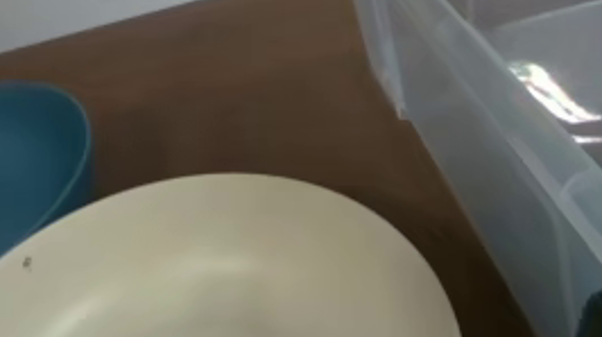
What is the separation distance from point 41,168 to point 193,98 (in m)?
0.109

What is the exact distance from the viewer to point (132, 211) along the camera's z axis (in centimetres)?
32.9

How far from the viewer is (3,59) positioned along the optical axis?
58.6 cm

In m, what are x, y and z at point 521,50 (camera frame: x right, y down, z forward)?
(0.132, -0.072, 0.452)

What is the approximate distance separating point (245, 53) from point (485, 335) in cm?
28.2

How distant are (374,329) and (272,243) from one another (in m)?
0.061

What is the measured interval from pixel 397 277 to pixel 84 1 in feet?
1.349

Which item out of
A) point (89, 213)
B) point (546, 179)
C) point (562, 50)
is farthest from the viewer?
point (562, 50)

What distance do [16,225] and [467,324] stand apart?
247mm

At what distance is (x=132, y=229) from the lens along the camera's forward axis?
0.330 m

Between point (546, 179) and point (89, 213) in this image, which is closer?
point (546, 179)

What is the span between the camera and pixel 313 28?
532mm

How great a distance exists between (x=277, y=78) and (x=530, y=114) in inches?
12.48

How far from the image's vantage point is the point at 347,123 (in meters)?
0.434

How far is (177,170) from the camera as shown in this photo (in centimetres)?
42.4

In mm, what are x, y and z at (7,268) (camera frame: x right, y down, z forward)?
(-124, 42, 308)

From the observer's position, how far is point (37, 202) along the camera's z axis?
1.366ft

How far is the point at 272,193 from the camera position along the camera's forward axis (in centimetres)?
32.1

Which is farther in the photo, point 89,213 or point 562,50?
point 562,50

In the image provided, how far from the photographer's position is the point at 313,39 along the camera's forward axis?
520 millimetres

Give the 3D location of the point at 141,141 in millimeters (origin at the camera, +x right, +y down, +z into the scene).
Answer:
(-100, -17, 454)

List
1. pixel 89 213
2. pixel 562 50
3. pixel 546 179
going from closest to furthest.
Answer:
1. pixel 546 179
2. pixel 89 213
3. pixel 562 50
